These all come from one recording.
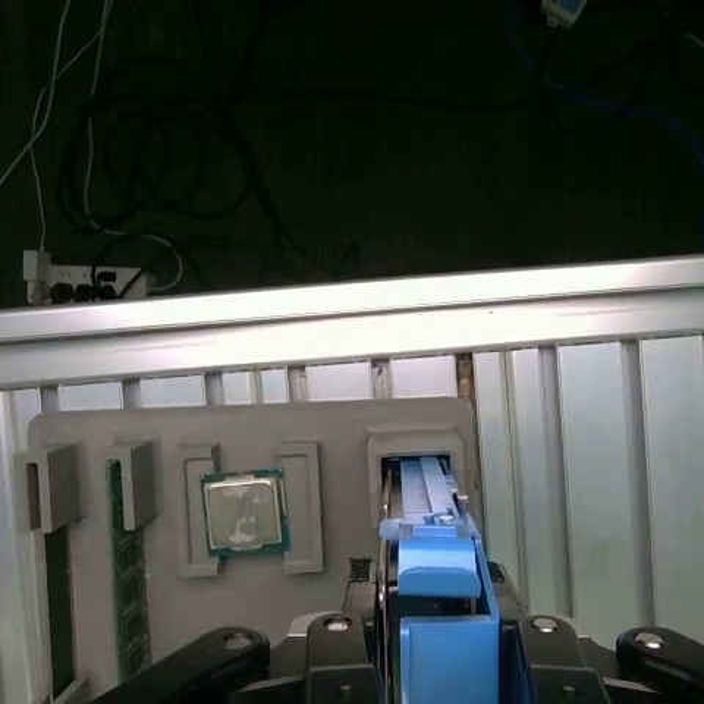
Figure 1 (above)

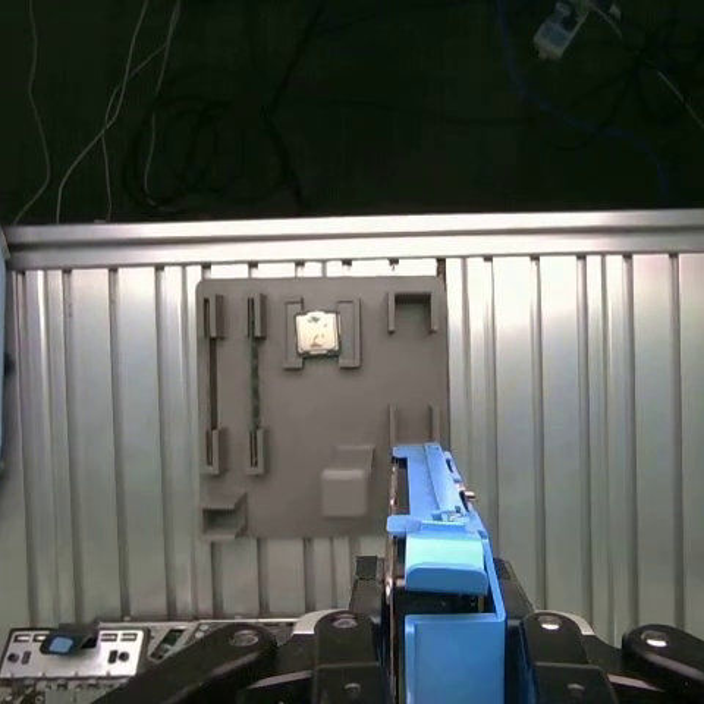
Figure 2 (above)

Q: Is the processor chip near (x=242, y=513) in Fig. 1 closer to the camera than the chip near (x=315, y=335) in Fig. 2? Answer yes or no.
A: yes
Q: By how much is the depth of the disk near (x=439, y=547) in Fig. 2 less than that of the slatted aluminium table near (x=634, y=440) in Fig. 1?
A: 15.0 centimeters
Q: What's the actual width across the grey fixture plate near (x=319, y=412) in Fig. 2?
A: 20.6 centimeters
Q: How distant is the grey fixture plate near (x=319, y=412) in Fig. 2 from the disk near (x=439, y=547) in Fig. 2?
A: 36.3 centimeters
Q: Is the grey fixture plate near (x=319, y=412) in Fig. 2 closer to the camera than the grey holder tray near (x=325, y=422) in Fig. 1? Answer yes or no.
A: no
